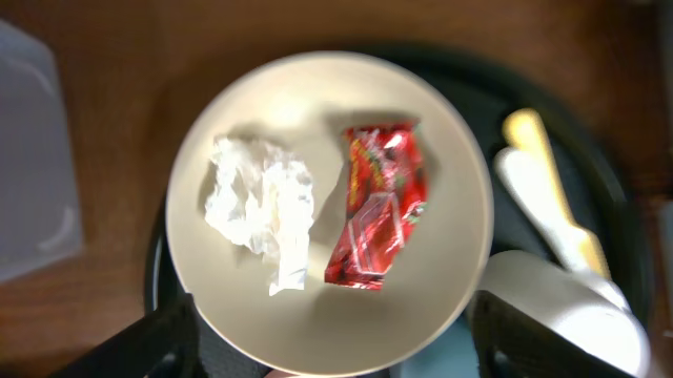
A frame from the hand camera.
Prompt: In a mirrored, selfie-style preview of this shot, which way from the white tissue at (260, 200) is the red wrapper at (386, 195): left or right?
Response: Left.

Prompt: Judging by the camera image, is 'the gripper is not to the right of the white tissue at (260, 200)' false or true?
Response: False.

